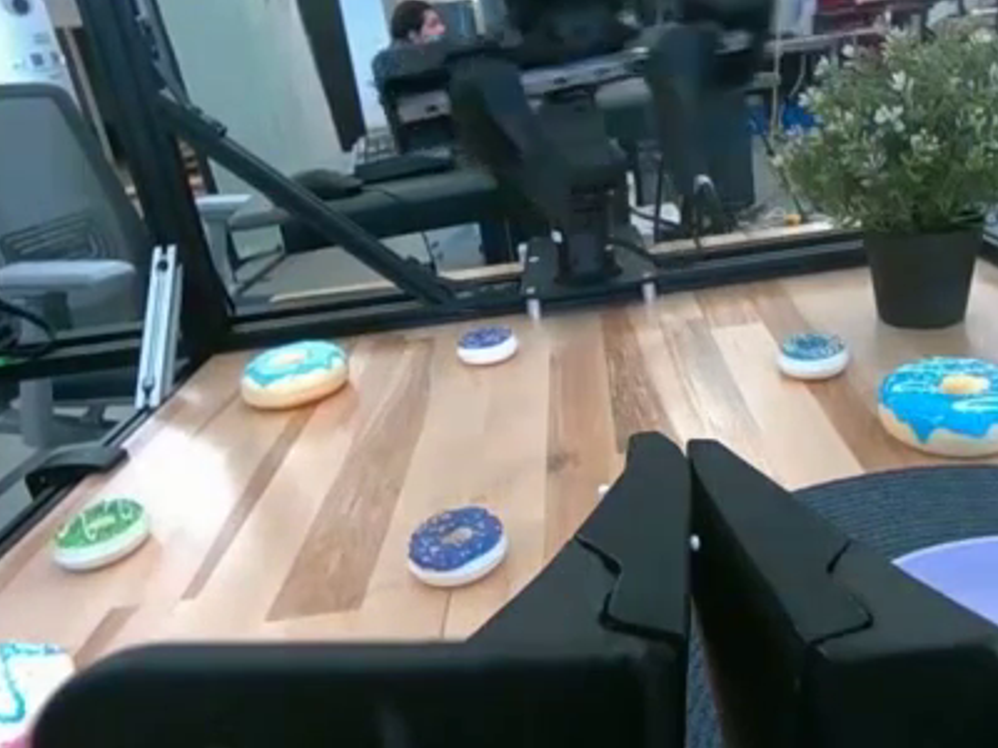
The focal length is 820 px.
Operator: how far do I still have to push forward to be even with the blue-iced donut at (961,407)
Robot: 11.5 in
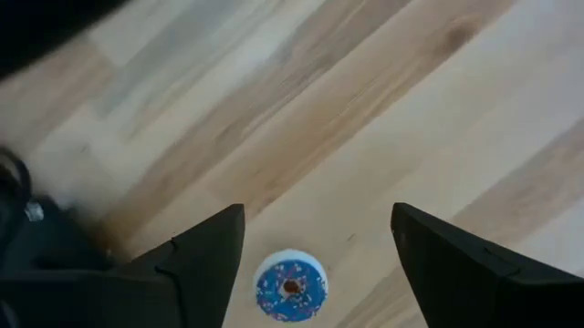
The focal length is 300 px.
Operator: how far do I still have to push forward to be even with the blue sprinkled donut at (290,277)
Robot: 3.1 in
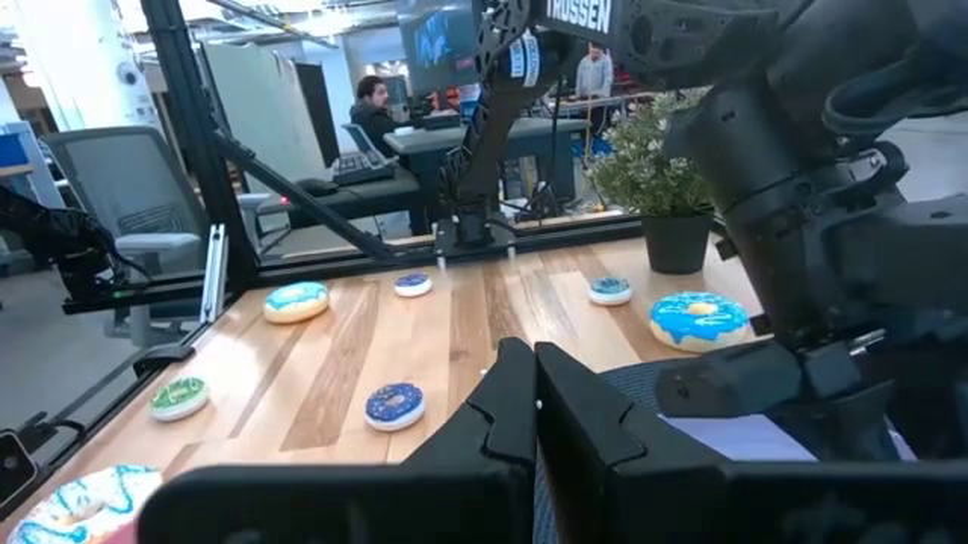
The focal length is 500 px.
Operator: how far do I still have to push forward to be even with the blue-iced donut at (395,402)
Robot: 9.4 in
